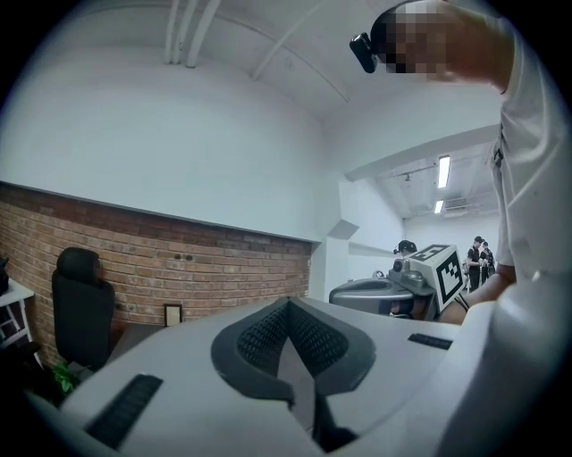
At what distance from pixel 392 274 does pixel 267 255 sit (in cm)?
97.4

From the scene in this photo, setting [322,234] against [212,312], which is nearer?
[212,312]

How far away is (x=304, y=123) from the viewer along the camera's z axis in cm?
141.0

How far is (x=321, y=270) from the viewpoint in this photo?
1249mm

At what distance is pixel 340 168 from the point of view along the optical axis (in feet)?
4.476

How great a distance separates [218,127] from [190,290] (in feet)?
3.805

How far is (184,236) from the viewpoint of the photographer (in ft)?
2.428

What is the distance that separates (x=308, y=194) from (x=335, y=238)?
1.768 feet

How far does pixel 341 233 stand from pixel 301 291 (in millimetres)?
723

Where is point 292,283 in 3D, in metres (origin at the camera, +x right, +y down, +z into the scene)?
(0.065, 0.514, 1.207)

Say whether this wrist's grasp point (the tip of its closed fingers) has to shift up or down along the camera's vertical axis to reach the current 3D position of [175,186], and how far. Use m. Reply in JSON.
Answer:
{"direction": "up", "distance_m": 0.293}

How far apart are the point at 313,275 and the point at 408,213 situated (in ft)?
18.727

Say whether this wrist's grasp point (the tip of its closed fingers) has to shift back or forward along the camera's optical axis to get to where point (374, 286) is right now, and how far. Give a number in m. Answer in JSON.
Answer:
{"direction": "forward", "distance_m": 0.080}

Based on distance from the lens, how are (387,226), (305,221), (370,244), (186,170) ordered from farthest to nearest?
(387,226)
(370,244)
(305,221)
(186,170)

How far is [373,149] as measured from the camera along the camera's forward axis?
3.541 ft

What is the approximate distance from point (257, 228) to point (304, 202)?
1.736 ft

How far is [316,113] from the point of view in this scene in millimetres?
1560

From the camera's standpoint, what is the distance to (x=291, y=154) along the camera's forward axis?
3.930ft

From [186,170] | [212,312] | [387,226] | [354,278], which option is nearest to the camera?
[186,170]

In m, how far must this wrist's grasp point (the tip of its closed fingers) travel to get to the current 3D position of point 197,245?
0.893

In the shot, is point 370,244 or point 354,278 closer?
point 354,278

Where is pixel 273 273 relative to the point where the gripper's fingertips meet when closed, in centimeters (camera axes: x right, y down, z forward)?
(-11.5, 32.6, 98.9)

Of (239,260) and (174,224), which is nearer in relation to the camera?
(174,224)

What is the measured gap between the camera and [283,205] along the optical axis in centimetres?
107.0

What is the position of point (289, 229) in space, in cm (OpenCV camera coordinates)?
(2.7, 0.8, 107.4)

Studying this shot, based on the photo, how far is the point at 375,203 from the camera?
258.0cm

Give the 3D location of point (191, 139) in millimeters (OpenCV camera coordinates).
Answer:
(-618, -588, 682)
